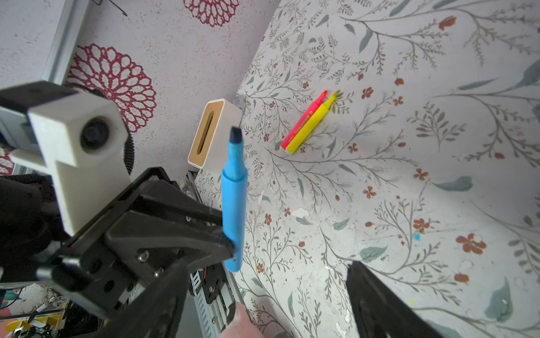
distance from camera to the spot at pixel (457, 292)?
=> approx. 16.4 cm
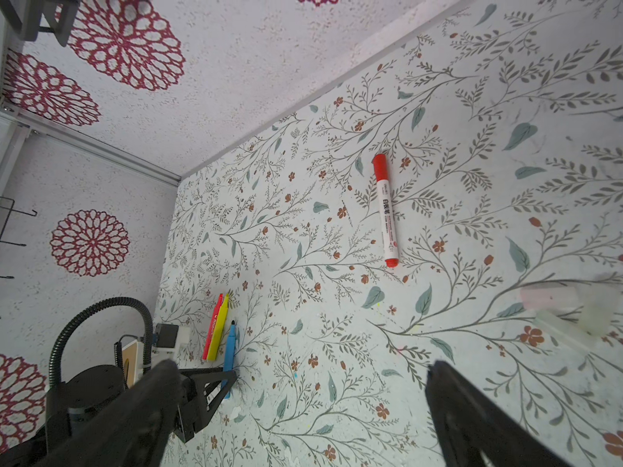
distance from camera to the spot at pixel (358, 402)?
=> approx. 31.4 cm
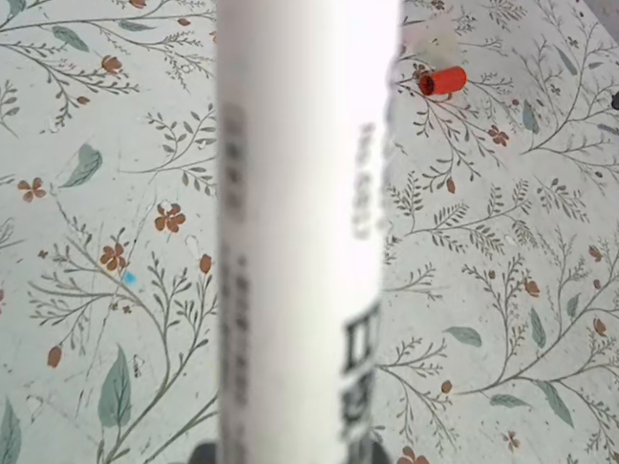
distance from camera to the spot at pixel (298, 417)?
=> approx. 6.4 cm
